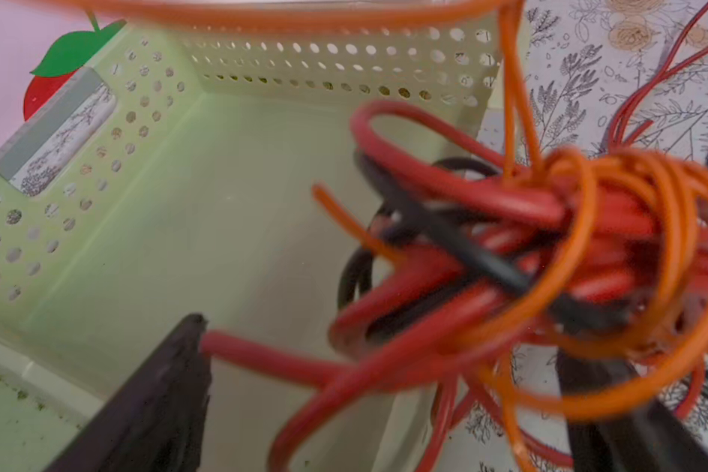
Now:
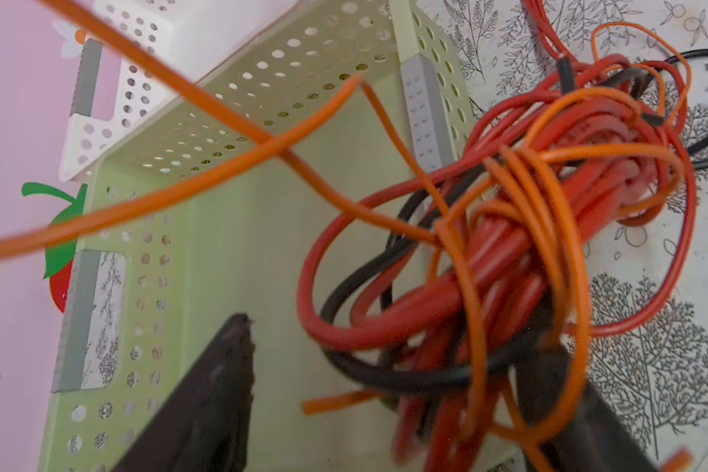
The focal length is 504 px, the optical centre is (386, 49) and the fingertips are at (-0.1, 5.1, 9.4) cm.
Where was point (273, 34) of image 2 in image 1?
[376, 10]
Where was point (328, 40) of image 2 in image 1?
[415, 50]
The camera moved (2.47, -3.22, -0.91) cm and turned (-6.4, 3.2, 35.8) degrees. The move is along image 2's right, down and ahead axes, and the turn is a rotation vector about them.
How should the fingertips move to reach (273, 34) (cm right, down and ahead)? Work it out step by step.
In image 1: (376, 10)
Lens distortion: small
Without the rotation = (376, 10) rotated by (6.4, -3.2, -35.8) degrees = (311, -22)
Disparity in y = -22 - 34 = -56 px
Pixels from centre = -22 - 49 = -71 px
Depth = (focal length * move down - pixels from centre * move ahead) / disparity = (504 * (-3.22) - (-71) * (-0.91)) / (-56) = (-1622.88 - 64.61) / (-56) = -1687.49 / (-56) = 30.1 cm
Right of the camera = (x - centre x) * depth / focal length = (273 - 386) * 30.1 / 504 = -6.7 cm
Down from the camera = (y - centre y) * depth / focal length = (34 - 49) * 30.1 / 504 = -0.9 cm
From the fingertips = (right, down, depth) - fingertips = (-6.7, -0.9, 30.1) - (-0.1, 5.1, 9.4) = (-6.6, -6.0, 20.7) cm
Is that point where the fingertips would close? no
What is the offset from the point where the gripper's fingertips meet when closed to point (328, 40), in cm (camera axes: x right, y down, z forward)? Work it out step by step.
In image 1: (415, 50)
Lens distortion: small
Without the rotation = (415, 50) rotated by (6.4, -3.2, -35.8) degrees = (367, -12)
Disparity in y = -12 - 40 = -52 px
Pixels from centre = -12 - 49 = -61 px
Depth = (focal length * move down - pixels from centre * move ahead) / disparity = (504 * (-3.22) - (-61) * (-0.91)) / (-52) = (-1622.88 - 55.51) / (-52) = -1678.39 / (-52) = 32.3 cm
Right of the camera = (x - centre x) * depth / focal length = (328 - 386) * 32.3 / 504 = -3.7 cm
Down from the camera = (y - centre y) * depth / focal length = (40 - 49) * 32.3 / 504 = -0.6 cm
From the fingertips = (right, down, depth) - fingertips = (-3.7, -0.6, 32.3) - (-0.1, 5.1, 9.4) = (-3.6, -5.7, 22.9) cm
Is that point where the fingertips would close? no
